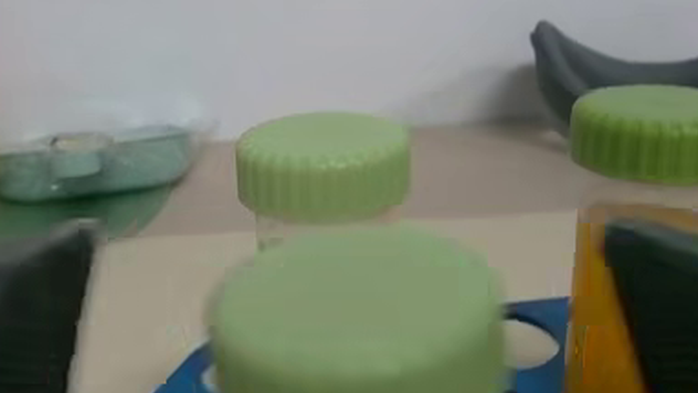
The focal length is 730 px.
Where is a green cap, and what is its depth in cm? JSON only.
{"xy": [359, 335], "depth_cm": 7.6}
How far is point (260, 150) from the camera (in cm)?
13.5
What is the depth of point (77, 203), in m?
0.462
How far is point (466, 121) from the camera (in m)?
0.577
